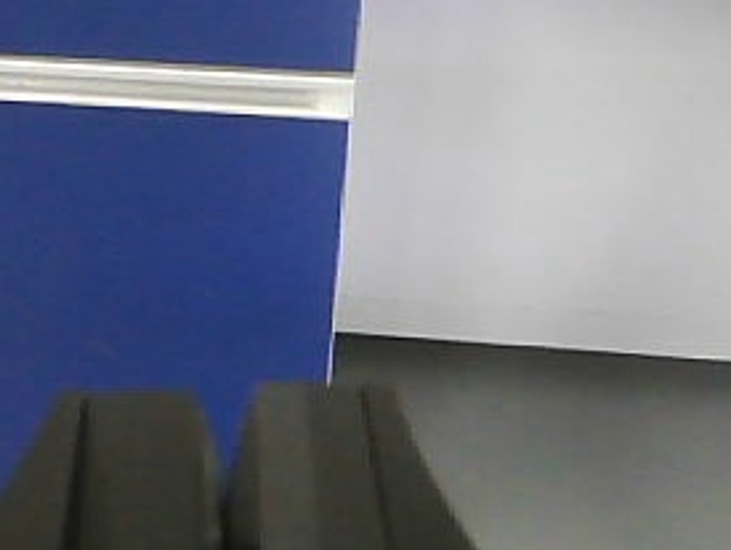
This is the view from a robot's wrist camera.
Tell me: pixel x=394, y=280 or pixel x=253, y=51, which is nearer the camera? pixel x=253, y=51
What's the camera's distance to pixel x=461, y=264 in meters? 1.43m
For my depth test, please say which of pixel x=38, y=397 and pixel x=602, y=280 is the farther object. pixel x=602, y=280
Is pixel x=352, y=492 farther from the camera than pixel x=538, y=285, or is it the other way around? pixel x=538, y=285
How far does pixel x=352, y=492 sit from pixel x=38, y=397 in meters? 1.05m
